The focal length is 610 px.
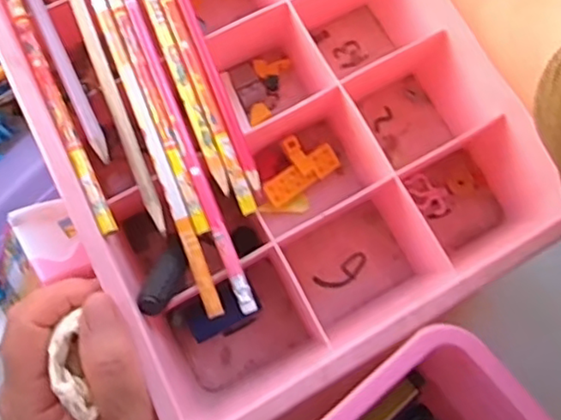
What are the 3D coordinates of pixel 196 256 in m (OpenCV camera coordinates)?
(-0.041, 0.021, 0.302)

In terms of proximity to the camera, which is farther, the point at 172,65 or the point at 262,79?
the point at 262,79

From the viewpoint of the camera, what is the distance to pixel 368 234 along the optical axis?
1.255 feet

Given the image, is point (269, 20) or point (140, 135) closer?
point (140, 135)

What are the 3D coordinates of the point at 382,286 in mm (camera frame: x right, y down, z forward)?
(60, 43, 379)

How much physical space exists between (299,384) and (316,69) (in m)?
0.20

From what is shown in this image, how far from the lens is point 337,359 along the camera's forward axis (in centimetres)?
29.0

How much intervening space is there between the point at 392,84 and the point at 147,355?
0.23 metres

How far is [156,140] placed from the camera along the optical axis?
311 mm

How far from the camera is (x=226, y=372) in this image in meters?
0.36

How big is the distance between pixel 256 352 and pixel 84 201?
13.8 cm

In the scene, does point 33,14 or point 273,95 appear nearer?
point 33,14

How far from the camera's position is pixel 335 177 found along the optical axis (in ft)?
1.26

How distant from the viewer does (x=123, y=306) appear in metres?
0.28

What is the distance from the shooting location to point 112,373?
265 millimetres

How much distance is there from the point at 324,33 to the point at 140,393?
24.9 centimetres

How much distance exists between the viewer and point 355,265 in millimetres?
379

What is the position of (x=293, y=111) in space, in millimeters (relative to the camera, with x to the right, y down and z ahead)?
(8, -62, 372)

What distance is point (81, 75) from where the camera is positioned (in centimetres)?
31.6

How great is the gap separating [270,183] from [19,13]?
0.17 meters

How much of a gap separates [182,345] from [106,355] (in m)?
0.09
